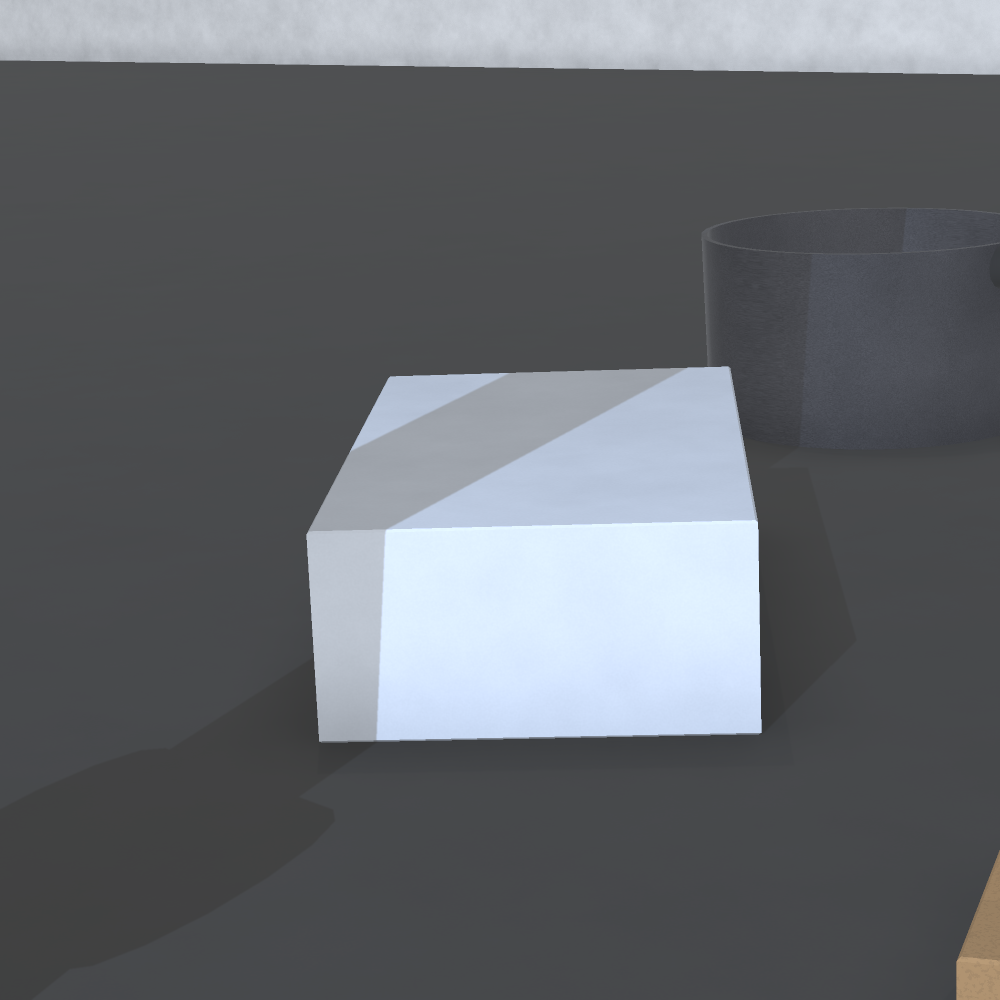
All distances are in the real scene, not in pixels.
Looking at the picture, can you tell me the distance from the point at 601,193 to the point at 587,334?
72.8cm

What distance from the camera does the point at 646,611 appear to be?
777 mm

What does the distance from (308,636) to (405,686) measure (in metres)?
0.13

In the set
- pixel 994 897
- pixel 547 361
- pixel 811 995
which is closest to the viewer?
pixel 994 897

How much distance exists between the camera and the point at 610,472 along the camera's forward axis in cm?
84.0

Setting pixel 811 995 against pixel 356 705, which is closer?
pixel 811 995

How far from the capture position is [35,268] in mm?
1894

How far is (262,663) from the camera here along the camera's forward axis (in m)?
0.88

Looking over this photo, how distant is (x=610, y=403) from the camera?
0.95m

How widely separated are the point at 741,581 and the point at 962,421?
0.43m

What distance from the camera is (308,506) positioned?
1.11 m

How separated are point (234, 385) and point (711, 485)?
0.62 metres

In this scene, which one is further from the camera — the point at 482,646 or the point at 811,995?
the point at 482,646

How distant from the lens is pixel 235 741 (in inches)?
31.49

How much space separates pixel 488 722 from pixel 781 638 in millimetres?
144

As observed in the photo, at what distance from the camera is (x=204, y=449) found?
48.60 inches

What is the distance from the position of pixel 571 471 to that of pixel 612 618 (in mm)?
82

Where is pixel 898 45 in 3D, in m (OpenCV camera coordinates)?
(0.564, -0.643, 3.446)

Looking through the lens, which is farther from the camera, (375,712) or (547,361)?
(547,361)

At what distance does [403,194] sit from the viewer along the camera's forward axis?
2.27m

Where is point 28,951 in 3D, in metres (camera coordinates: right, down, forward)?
(-0.125, 0.119, 0.644)

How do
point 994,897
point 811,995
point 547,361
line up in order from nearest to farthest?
point 994,897
point 811,995
point 547,361

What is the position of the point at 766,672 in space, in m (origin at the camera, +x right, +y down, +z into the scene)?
(0.093, 0.060, 0.847)
